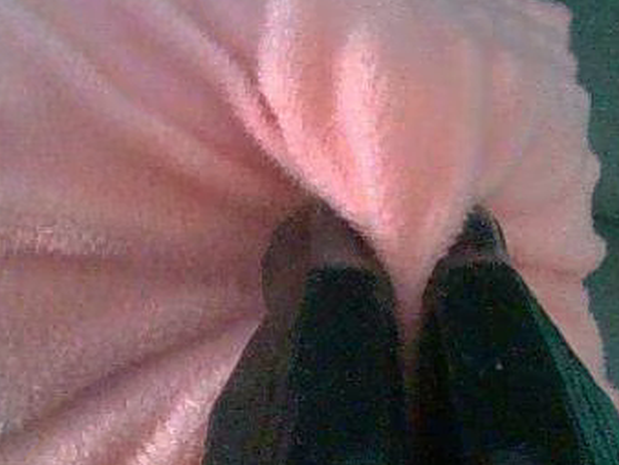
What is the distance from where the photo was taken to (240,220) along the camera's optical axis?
0.10 metres

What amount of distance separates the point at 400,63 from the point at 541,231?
0.04m

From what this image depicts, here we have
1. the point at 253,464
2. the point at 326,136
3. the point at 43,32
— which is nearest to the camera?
the point at 253,464

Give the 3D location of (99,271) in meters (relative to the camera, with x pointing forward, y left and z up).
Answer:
(0.094, 0.026, -0.005)

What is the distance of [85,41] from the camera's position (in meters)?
0.10

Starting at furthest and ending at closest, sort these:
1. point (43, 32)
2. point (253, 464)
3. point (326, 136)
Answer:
point (43, 32) → point (326, 136) → point (253, 464)

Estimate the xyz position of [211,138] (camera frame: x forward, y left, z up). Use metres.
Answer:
(0.097, 0.013, 0.013)

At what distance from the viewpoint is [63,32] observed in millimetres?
104

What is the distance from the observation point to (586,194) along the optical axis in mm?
130

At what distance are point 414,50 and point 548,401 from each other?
45 mm

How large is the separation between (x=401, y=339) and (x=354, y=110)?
0.03 metres

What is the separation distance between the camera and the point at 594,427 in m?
0.06

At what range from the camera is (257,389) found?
66 millimetres

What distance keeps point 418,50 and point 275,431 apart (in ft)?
0.16

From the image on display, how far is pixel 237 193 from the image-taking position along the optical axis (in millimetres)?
97

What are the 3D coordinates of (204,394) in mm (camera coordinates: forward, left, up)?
(92, 13, -20)

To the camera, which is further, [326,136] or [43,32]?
[43,32]

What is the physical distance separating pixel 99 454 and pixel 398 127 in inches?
2.05

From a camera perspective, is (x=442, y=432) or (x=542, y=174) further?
(x=542, y=174)

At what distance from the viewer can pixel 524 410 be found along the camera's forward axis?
2.41 inches

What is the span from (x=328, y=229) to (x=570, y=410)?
3.0 cm

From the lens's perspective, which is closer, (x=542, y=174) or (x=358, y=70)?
(x=358, y=70)

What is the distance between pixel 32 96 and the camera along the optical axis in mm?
98
